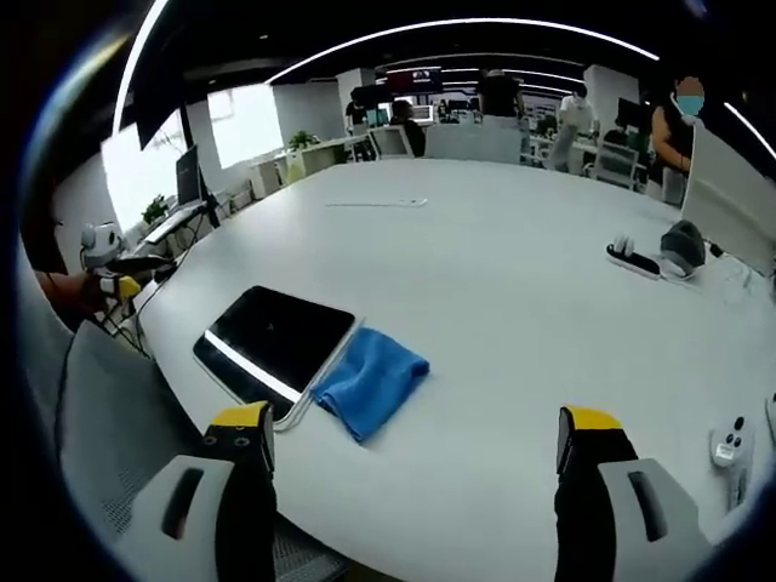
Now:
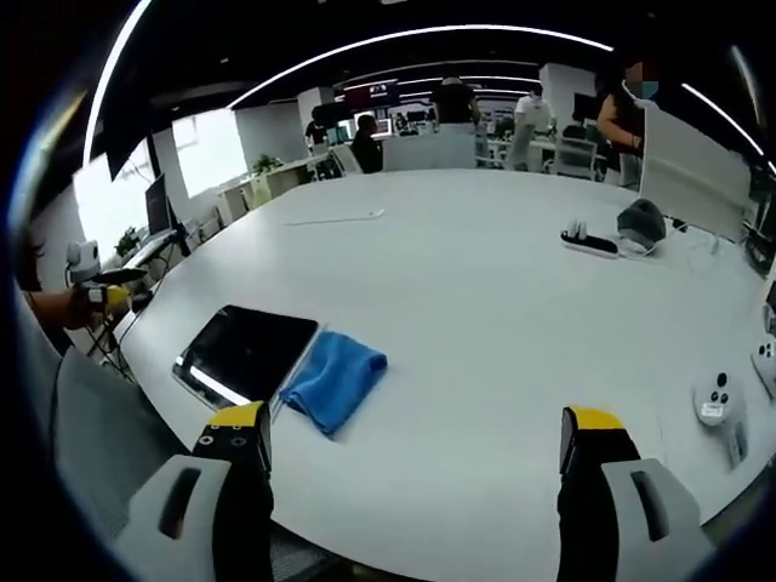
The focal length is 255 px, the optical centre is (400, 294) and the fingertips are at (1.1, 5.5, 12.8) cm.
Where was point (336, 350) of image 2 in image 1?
[375, 350]
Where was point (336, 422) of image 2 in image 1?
[369, 429]
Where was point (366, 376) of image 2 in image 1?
[406, 382]
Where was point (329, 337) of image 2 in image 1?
[367, 335]
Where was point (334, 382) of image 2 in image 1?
[370, 386]
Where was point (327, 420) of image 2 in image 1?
[360, 426]
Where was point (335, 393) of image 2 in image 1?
[371, 398]
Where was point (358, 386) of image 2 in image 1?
[396, 392]
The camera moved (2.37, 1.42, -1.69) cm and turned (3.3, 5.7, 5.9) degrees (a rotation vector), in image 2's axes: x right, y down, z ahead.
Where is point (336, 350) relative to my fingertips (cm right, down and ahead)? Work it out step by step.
Match in image 1: (375, 350)
Lens distortion: small
With the camera's turn undone = (375, 350) rotated by (-3.3, -5.7, -5.9) degrees = (355, 370)
Parallax in y = 370 - 350 = 20 px
Pixels from centre = 370 - 294 = 76 px
Depth = (focal length · move down - pixels from centre · move ahead) / parallax = (255 · 1.42 - 76 · (-1.69)) / 20 = (362.1 - (-128.44)) / 20 = 490.54 / 20 = 24.5 cm
Right of the camera ≈ -6.4 cm
Down from the camera ≈ 5.6 cm
Offset = (right, down, depth) - fingertips = (-6.4, 5.6, 24.5) - (1.1, 5.5, 12.8) = (-7.5, 0.1, 11.7) cm
Between the fingers? no
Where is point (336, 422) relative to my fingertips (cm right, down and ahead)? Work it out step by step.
Match in image 1: (369, 429)
Lens distortion: large, but it has little effect on this depth
With the camera's turn undone = (369, 429) rotated by (-3.3, -5.7, -5.9) degrees = (357, 455)
Parallax in y = 455 - 422 = 33 px
Pixels from centre = 455 - 294 = 161 px
Depth = (focal length · move down - pixels from centre · move ahead) / parallax = (255 · 1.42 - 161 · (-1.69)) / 33 = (362.1 - (-272.09)) / 33 = 634.19 / 33 = 19.2 cm
Right of the camera ≈ -5.4 cm
Down from the camera ≈ 10.9 cm
Offset = (right, down, depth) - fingertips = (-5.4, 10.9, 19.2) - (1.1, 5.5, 12.8) = (-6.5, 5.4, 6.4) cm
Between the fingers? no
